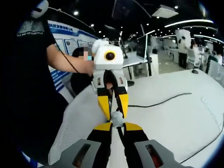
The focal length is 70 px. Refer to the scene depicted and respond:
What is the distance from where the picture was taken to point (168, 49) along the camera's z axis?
3278 mm

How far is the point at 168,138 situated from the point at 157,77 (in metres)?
0.536

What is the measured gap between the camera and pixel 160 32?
3.396 meters

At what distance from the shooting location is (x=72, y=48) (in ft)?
5.310

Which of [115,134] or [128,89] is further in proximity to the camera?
[128,89]

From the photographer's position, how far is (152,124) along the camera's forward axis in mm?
255

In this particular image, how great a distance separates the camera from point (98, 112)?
0.351 meters

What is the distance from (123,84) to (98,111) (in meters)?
0.242

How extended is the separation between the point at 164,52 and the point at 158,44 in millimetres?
719

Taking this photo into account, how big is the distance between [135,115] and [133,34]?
16.818 feet

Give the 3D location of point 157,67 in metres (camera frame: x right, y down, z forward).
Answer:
(1.177, -0.565, 1.807)

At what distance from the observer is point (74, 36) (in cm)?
164.7

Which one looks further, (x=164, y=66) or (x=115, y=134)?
(x=164, y=66)

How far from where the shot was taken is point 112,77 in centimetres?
19.3

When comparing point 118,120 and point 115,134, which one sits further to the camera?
point 115,134

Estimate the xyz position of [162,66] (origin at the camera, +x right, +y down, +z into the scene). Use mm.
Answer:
(2051, -883, 2663)

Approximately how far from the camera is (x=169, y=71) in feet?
7.035
